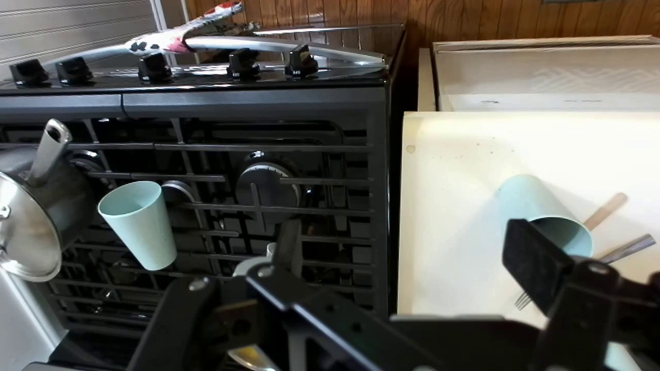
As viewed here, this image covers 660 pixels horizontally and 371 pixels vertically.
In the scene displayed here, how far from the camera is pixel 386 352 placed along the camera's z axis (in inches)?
2.93

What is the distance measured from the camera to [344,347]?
0.261ft

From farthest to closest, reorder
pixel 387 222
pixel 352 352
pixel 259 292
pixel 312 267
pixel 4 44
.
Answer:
pixel 4 44 → pixel 312 267 → pixel 387 222 → pixel 259 292 → pixel 352 352

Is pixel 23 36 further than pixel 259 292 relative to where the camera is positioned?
Yes

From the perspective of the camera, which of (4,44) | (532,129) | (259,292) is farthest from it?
(4,44)

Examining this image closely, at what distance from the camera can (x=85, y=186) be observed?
608mm

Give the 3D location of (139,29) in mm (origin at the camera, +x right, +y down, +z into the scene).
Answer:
(-607, -503, 1192)

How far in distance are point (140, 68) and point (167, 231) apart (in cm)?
26.0

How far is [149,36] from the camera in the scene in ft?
2.173

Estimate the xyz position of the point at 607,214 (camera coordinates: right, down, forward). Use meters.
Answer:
(0.374, 0.036, 0.515)

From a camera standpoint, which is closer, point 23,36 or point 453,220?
point 453,220

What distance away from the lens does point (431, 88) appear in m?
0.748

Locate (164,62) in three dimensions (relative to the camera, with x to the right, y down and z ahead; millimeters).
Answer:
(-278, -209, 627)

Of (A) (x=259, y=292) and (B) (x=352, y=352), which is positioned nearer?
(B) (x=352, y=352)

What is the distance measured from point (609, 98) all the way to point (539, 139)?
224 millimetres

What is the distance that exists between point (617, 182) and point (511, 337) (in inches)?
20.39

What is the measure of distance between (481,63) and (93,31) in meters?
1.005

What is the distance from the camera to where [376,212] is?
0.550m

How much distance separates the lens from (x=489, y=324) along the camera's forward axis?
95mm

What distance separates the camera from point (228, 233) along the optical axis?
632 mm

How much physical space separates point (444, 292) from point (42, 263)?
63.1 cm

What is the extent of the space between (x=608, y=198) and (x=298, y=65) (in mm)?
459

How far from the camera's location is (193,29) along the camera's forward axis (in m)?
0.669
